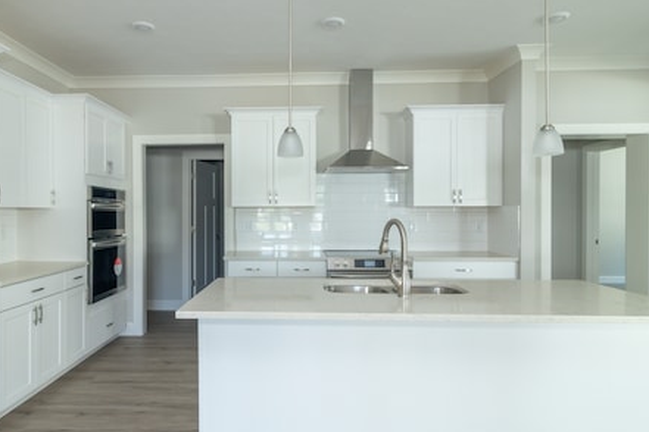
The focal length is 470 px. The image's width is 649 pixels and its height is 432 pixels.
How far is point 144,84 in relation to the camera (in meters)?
4.75

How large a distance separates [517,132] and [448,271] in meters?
1.36

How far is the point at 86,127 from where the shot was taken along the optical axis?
12.6ft

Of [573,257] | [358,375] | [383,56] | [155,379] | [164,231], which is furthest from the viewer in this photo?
[573,257]

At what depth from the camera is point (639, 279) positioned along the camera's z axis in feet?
16.1

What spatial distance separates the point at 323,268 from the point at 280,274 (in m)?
0.40

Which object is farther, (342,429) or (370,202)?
(370,202)

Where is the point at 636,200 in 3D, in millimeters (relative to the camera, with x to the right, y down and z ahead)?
(2969, -149, 4907)

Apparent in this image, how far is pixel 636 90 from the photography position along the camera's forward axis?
4.70 m

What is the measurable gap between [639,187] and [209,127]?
4.22 meters

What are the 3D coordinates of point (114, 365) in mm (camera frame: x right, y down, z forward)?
(-1825, 1294, 3923)

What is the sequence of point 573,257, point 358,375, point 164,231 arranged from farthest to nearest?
point 573,257 → point 164,231 → point 358,375

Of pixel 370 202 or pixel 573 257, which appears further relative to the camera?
pixel 573 257

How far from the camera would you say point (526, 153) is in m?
4.30

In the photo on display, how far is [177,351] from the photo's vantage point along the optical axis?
4355 millimetres

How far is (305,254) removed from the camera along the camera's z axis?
470 cm

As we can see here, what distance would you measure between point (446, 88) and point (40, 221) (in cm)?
406

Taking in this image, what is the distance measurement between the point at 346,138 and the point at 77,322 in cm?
305

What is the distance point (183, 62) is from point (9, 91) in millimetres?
1548

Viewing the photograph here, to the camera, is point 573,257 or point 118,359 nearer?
point 118,359

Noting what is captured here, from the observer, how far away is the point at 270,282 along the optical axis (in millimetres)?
2640

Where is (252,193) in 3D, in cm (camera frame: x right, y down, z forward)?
(-71, -22, 454)

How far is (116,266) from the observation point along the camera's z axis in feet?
14.4
